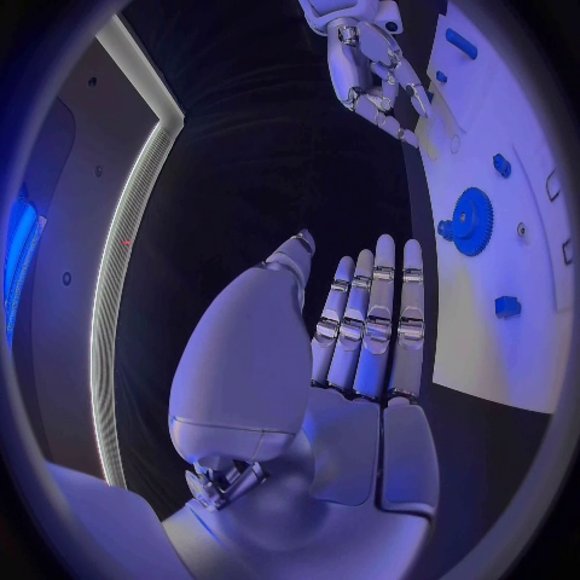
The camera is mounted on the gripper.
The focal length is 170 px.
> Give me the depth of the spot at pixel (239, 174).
approximately 72.0 centimetres
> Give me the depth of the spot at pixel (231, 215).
approximately 69.0 centimetres
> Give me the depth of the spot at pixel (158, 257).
approximately 75.5 centimetres
